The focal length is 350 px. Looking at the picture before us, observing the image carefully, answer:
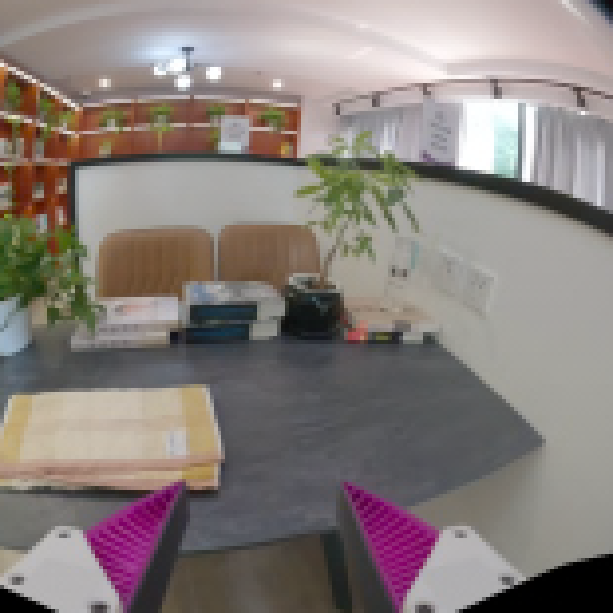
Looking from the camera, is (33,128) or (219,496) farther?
(33,128)

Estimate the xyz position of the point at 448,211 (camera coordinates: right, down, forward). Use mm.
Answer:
(366, -248, 806)

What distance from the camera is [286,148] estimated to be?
4814 mm

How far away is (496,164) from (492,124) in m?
0.38

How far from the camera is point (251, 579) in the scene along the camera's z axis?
829 mm

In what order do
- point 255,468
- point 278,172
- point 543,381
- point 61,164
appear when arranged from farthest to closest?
point 61,164, point 278,172, point 543,381, point 255,468

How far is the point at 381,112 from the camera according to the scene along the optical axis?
3.72 meters

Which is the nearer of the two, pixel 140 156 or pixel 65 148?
pixel 140 156

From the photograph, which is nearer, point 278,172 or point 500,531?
point 500,531

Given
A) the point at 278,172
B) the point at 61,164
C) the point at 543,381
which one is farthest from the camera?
the point at 61,164

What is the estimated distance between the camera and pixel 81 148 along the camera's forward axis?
3.75 m

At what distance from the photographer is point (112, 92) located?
358.0 cm

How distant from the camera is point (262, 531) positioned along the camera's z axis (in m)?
0.32

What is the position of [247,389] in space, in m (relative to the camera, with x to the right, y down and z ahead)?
(-0.099, 0.140, 0.570)

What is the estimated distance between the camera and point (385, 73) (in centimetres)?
272.2

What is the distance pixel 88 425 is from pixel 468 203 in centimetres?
88.1

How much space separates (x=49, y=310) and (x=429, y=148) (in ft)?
3.41

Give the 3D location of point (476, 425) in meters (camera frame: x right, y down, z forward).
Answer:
(0.320, 0.203, 0.553)

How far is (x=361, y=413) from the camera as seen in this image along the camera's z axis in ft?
1.81

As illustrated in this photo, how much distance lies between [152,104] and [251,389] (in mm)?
4945

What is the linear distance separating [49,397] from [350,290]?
118.1 centimetres

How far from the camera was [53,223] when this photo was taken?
130.59 inches

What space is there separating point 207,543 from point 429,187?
0.93 m
